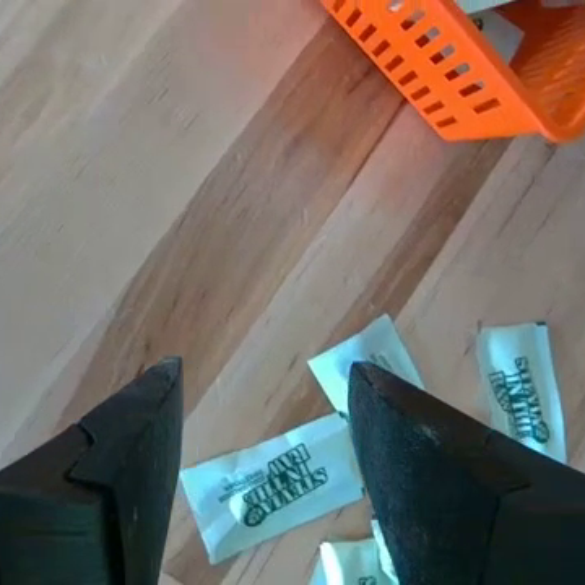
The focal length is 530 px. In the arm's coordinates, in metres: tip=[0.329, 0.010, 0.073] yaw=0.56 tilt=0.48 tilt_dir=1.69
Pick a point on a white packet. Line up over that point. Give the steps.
White packet: at (272, 486)
Spot straight below the gripper: (208, 371)
Error right in the picture ≈ 0.024 m
Error up in the picture ≈ -0.041 m
Picture right, in the arm's axes = (cos(yaw), sin(yaw)) = (cos(0.56), sin(0.56)) = (0.847, 0.531)
Picture up, in the arm's axes = (-sin(yaw), cos(yaw)) = (-0.531, 0.847)
Move = error right × picture right + error up × picture up = 0.024 × (0.847, 0.531) + (-0.041) × (-0.531, 0.847) = (0.042, -0.022) m
Target = tip + move = (0.329, 0.010) + (0.042, -0.022) = (0.371, -0.012) m
Distance to move = √(0.042² + (-0.022)²) = 0.047 m
Lined up before the move (within 0.02 m)? 0.047 ≥ 0.02, so no
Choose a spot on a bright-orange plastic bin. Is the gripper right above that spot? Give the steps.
Bright-orange plastic bin: at (480, 96)
Spot straight below the gripper: (208, 371)
Error right in the picture ≈ 0.076 m
Error up in the picture ≈ 0.085 m
Picture right, in the arm's axes = (cos(yaw), sin(yaw)) = (cos(0.56), sin(0.56)) = (0.847, 0.531)
Picture up, in the arm's axes = (-sin(yaw), cos(yaw)) = (-0.531, 0.847)
Move = error right × picture right + error up × picture up = 0.076 × (0.847, 0.531) + 0.085 × (-0.531, 0.847) = (0.019, 0.112) m
Target = tip + move = (0.329, 0.010) + (0.019, 0.112) = (0.348, 0.122) m
Distance to move = √(0.019² + 0.112²) = 0.114 m
Lined up (within 0.02 m)? 0.114 ≥ 0.02, so no
